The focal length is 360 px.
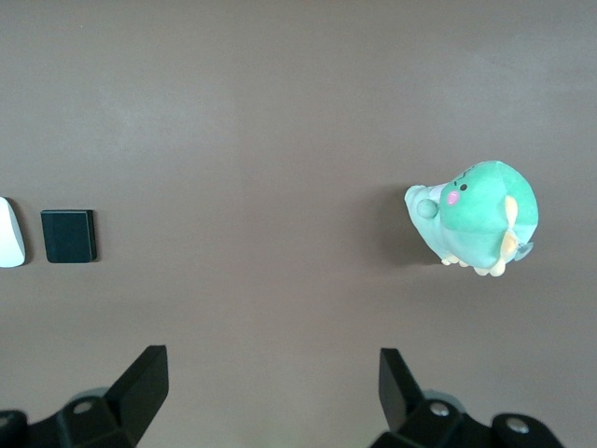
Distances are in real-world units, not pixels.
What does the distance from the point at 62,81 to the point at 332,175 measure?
1.413ft

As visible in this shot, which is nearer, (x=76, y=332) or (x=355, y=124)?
(x=355, y=124)

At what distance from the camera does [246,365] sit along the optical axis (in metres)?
0.62

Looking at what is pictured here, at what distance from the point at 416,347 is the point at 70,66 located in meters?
0.70

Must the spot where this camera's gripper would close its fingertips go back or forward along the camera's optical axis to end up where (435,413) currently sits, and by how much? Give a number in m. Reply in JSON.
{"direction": "back", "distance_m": 0.062}

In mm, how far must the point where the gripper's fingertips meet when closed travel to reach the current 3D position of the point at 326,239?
419

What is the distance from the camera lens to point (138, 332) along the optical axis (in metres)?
0.60

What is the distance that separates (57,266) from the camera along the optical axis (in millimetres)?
585

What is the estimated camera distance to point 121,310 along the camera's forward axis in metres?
0.60

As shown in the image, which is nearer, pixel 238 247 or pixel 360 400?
pixel 238 247

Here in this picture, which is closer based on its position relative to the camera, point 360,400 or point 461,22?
point 461,22

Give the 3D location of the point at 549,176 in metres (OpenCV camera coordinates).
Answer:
(0.391, -0.076, 0.561)

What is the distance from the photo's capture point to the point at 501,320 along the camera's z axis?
0.60 metres

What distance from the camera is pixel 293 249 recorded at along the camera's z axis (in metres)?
0.58

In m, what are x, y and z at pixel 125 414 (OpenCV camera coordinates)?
(-0.056, 0.061, 0.115)

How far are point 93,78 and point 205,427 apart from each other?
23.75 inches

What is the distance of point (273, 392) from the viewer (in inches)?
24.61

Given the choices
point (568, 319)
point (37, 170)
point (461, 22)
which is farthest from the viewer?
point (568, 319)

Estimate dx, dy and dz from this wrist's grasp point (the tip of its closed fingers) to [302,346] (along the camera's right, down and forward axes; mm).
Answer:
(14, 145, 447)

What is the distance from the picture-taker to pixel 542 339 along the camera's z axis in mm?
608

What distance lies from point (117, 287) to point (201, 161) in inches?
9.99

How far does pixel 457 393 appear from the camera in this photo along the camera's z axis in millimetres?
626

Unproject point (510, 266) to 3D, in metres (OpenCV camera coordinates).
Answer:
(0.344, 0.067, 0.587)

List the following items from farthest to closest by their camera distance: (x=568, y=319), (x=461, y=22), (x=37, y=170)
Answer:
(x=568, y=319), (x=37, y=170), (x=461, y=22)

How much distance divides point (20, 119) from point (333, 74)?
47.9 cm

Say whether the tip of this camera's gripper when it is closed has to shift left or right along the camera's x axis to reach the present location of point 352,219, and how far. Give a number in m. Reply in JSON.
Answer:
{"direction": "right", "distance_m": 0.092}

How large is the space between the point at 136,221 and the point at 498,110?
0.59 meters
